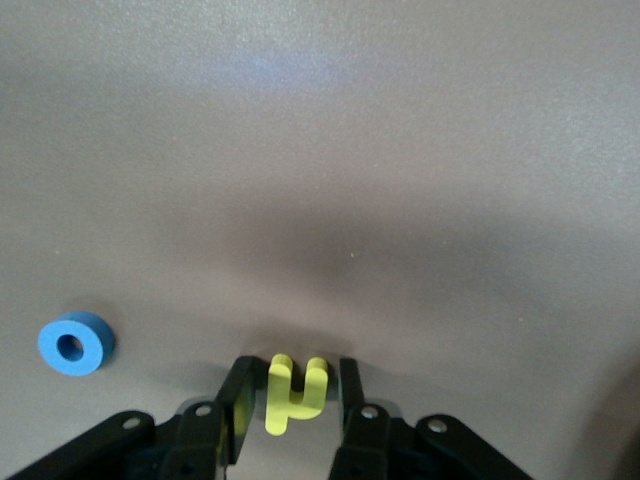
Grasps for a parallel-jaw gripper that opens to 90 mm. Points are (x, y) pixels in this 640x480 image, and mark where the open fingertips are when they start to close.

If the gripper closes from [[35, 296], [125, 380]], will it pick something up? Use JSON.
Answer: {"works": true}

